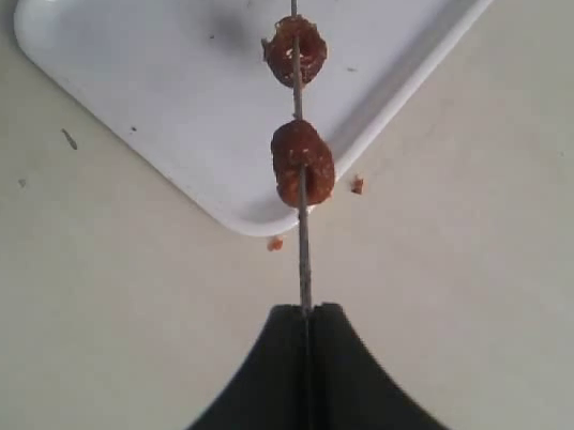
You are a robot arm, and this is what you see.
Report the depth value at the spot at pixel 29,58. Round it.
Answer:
about 11 in
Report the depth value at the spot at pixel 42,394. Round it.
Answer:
about 10 in
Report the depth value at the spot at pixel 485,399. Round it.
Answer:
about 10 in
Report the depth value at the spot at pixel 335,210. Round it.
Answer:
about 10 in
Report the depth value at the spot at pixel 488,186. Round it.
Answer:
about 10 in
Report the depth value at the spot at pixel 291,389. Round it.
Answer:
about 3 in
